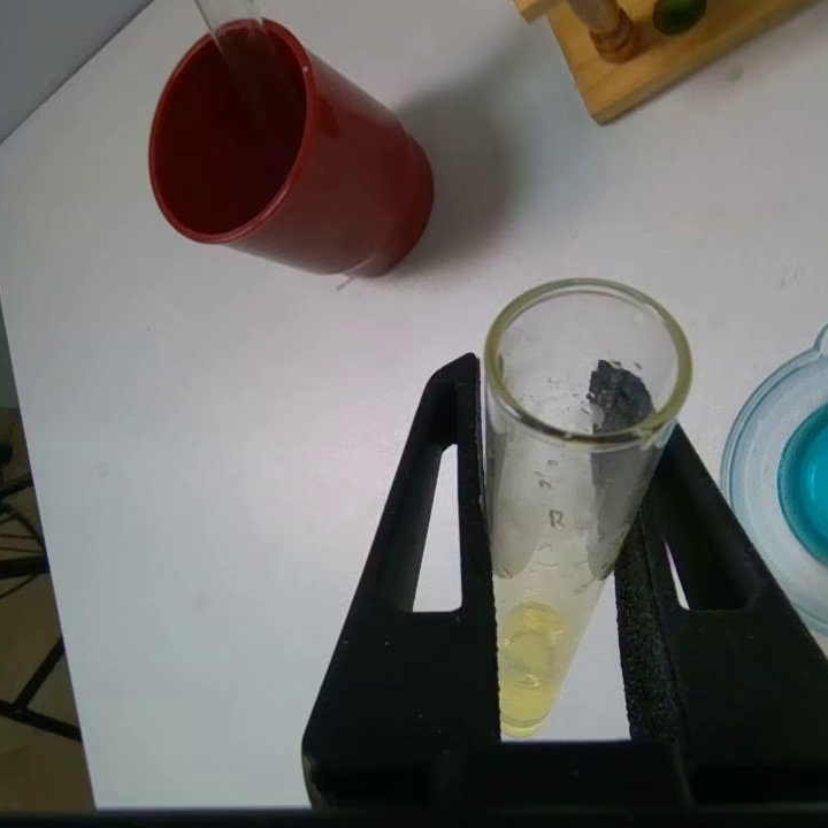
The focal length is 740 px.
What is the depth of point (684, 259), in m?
0.279
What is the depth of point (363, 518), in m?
0.338
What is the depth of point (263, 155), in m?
0.323
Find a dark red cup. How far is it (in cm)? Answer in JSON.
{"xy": [299, 188], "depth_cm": 25.2}
